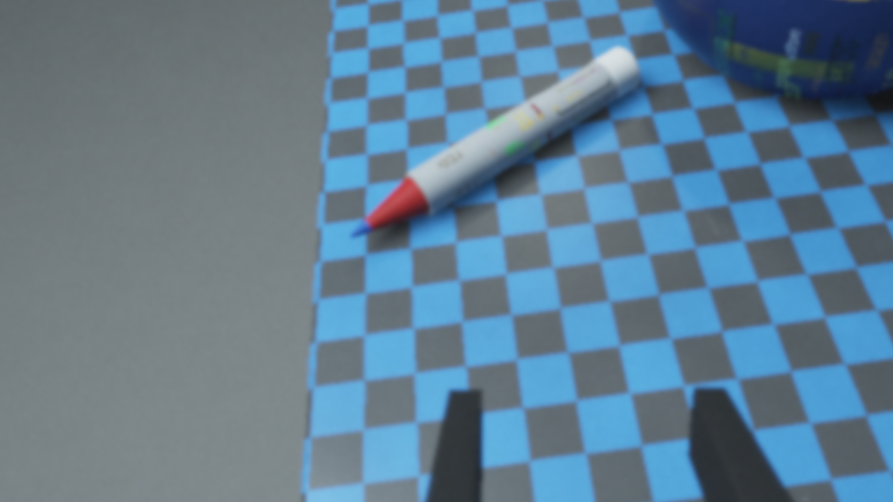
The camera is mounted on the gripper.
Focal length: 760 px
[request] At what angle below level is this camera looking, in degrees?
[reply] 54
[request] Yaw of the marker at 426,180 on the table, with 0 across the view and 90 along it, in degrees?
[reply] 34
